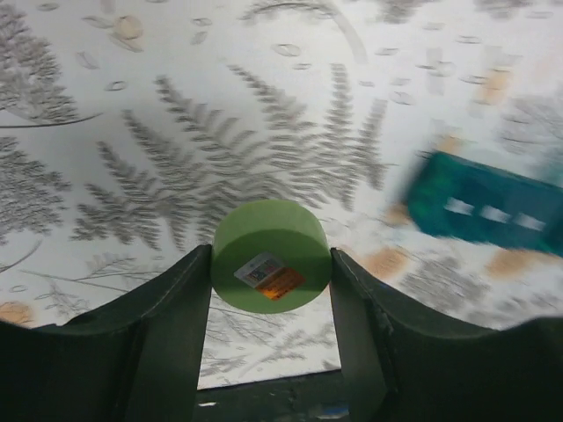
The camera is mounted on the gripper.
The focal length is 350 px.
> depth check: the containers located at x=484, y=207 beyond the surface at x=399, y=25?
Yes
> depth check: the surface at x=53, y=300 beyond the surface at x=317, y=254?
Yes
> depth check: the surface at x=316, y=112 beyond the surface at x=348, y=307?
Yes
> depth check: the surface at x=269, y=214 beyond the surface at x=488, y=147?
No
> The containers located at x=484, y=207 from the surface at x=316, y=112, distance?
10 cm
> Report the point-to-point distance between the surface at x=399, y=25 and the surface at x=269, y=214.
9 cm
